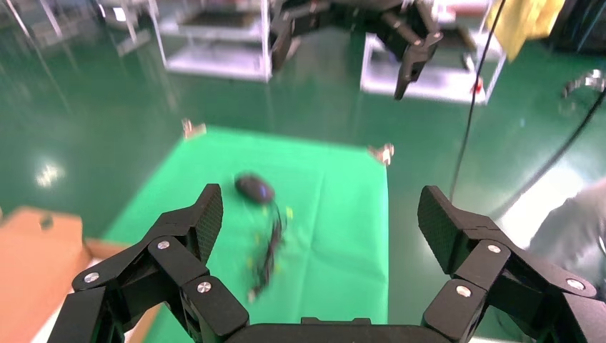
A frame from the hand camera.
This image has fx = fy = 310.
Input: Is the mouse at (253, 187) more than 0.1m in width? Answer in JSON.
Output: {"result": false}
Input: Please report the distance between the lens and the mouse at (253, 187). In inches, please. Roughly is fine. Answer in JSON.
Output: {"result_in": 26}
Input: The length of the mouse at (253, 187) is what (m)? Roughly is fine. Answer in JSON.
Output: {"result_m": 0.09}
